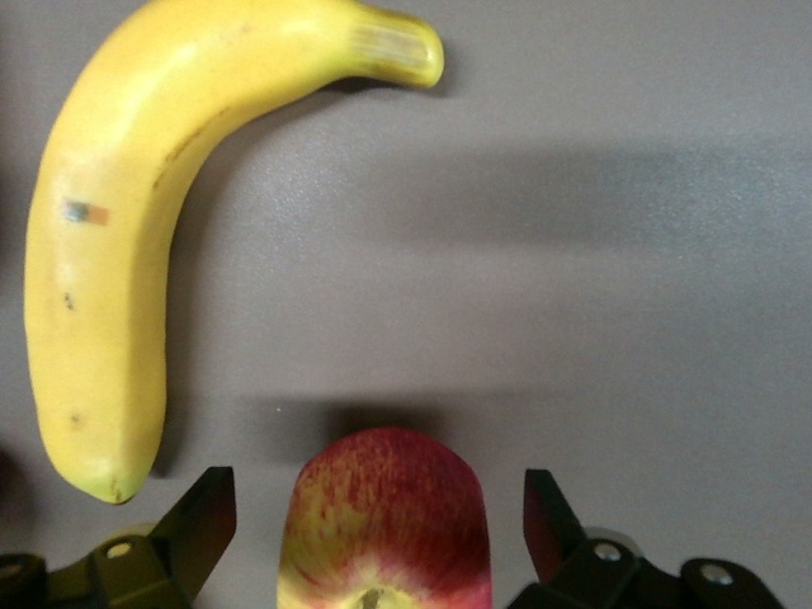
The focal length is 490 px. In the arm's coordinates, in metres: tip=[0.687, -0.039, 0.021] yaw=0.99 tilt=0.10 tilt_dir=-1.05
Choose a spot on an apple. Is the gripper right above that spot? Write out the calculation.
Apple: pixel (387, 520)
Where the gripper would land: (379, 495)
Offset right in the picture: about 0.006 m
Offset up in the picture: about 0.013 m (measured parallel to the ground, though from here the point appears below the landing spot)
Picture right, in the arm's axes = (cos(yaw), sin(yaw)) = (cos(0.99), sin(0.99)) = (0.549, 0.836)
Picture up, in the arm's axes = (-sin(yaw), cos(yaw)) = (-0.836, 0.549)
Move = offset right * picture right + offset up * picture up = 0.006 * (0.549, 0.836) + 0.013 * (-0.836, 0.549) = (-0.008, 0.012) m
Target = tip + move = (0.687, -0.039) + (-0.008, 0.012) = (0.679, -0.027) m
Length of the move = sqrt((-0.008)^2 + 0.012^2) = 0.014 m
Lined up (within 0.02 m)? 0.014 < 0.02, so yes
